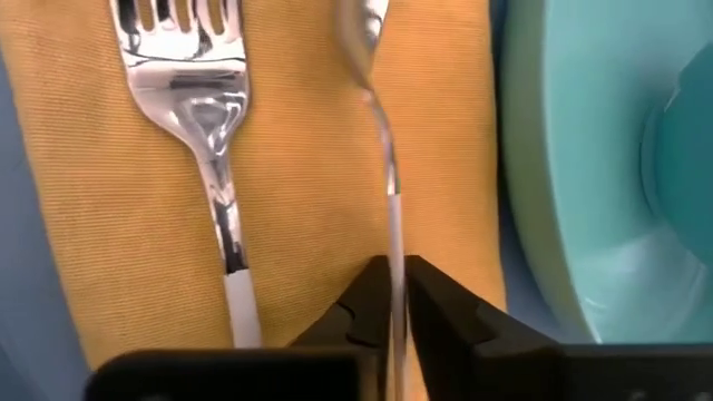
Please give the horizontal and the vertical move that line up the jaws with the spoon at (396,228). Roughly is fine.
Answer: You'd go 0 centimetres right and 1 centimetre up.
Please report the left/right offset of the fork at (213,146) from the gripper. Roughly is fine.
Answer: 4 centimetres left or so.
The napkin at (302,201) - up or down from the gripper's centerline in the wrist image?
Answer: Up from the camera's view.
